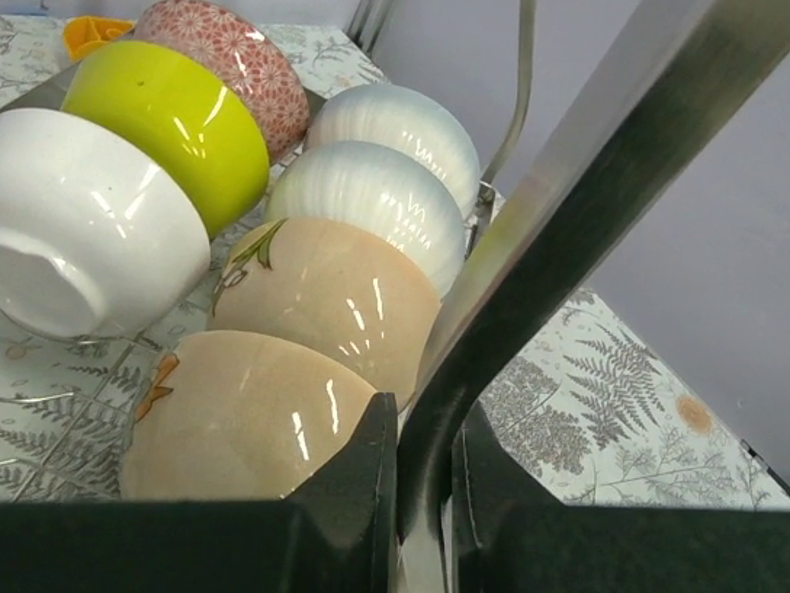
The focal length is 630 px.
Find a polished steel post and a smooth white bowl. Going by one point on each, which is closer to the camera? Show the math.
Polished steel post: pixel (719, 21), depth ≈ 5.5 cm
Smooth white bowl: pixel (74, 220), depth ≈ 24.2 cm
Compare the depths: 5.5 < 24.2
Closer: polished steel post
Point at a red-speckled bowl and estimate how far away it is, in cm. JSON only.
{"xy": [189, 25], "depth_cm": 34.0}
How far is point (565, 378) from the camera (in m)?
0.516
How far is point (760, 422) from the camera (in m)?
0.630
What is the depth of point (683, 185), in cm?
60.2
